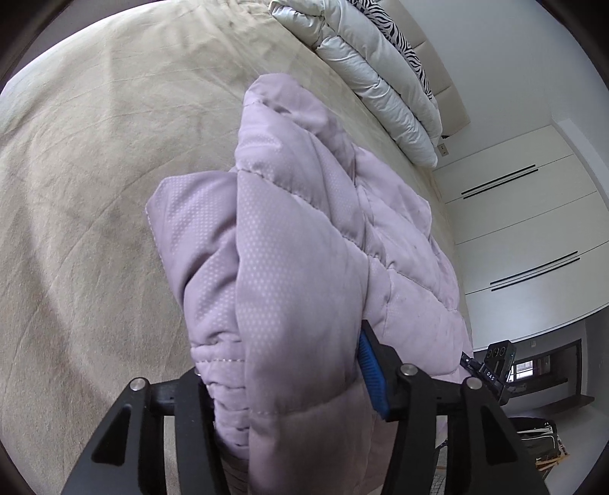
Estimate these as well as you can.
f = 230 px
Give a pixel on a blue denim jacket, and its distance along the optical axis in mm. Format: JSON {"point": null, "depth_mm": null}
